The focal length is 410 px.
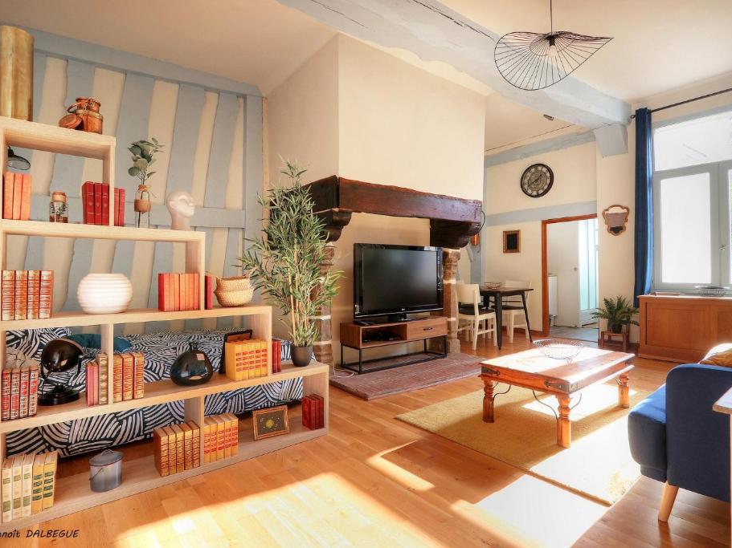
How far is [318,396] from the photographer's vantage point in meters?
2.72

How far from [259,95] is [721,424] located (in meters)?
5.07

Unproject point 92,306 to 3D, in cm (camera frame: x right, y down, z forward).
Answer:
(-129, 16, 195)

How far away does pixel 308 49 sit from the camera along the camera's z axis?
161 inches

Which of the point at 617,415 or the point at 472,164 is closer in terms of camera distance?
the point at 617,415

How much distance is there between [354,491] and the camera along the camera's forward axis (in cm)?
200

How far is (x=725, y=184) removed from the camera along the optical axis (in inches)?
184

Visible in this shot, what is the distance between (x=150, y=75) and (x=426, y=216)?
10.6 ft

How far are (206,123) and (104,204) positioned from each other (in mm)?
3044

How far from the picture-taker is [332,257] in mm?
4239

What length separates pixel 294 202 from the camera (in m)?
2.54

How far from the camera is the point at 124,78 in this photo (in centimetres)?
413

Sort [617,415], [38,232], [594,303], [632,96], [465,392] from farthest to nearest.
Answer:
[594,303] → [632,96] → [465,392] → [617,415] → [38,232]

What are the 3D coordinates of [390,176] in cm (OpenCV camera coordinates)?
(25, -100, 420)

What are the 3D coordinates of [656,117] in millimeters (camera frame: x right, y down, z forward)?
(3736, -2011, 5188)

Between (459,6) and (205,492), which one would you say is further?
(459,6)

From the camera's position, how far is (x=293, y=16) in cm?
359

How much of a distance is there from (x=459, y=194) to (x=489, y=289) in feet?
5.44

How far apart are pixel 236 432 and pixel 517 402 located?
2192 mm

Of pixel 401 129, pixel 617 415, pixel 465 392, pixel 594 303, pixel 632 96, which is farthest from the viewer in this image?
pixel 594 303

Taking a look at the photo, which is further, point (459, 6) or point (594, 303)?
point (594, 303)

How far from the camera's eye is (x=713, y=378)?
4.96ft

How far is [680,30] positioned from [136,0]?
483 centimetres
